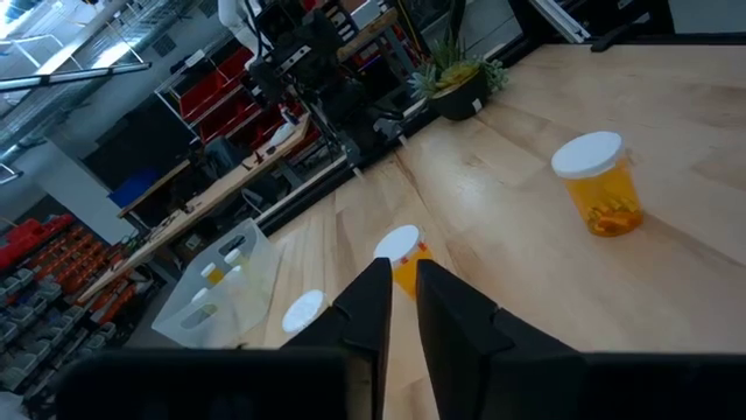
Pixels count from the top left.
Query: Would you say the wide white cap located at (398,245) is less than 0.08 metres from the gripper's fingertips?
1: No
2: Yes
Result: 1
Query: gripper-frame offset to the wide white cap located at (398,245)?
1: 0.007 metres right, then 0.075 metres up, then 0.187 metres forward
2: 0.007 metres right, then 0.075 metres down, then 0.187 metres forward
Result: 2
